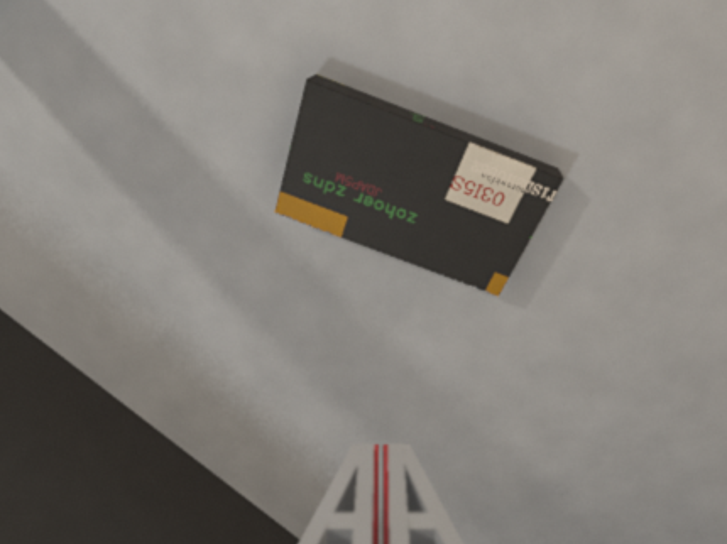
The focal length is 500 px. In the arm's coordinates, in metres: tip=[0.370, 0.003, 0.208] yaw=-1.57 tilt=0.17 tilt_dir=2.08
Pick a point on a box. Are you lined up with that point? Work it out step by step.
Box: pixel (411, 186)
Going straight down, the gripper lands at: (447, 117)
Error right in the picture ≈ -0.020 m
Error up in the picture ≈ -0.042 m
Picture right, in the arm's axes = (cos(yaw), sin(yaw)) = (cos(-1.57), sin(-1.57)) = (0.001, -1.000)
Picture up, in the arm's axes = (-sin(yaw), cos(yaw)) = (1.000, 0.001)
Move = error right × picture right + error up × picture up = -0.020 × (0.001, -1.000) + (-0.042) × (1.000, 0.001) = (-0.042, 0.020) m
Goal = tip + move = (0.370, 0.003) + (-0.042, 0.020) = (0.328, 0.023) m
Distance to move = √((-0.042)² + 0.020²) = 0.047 m
Lined up (within 0.02 m)? 0.047 ≥ 0.02, so no
